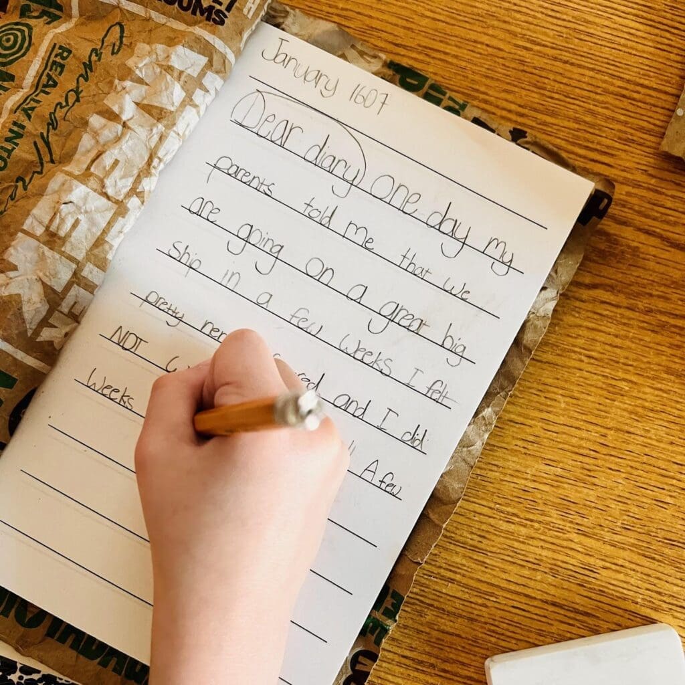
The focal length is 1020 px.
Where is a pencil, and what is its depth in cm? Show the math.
Location: (263, 415)
Endpoints: (194, 423), (320, 407)
Span in the image = √((320 - 194)² + (423 - 407)²) = 127 px
Real span ≈ 5.0 cm
Depth = focal length × real span / span in the image = 1020 × 5.0 / 127 = 40.2 cm
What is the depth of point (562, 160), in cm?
52.6
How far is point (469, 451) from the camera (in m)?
0.515
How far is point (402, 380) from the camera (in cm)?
52.1
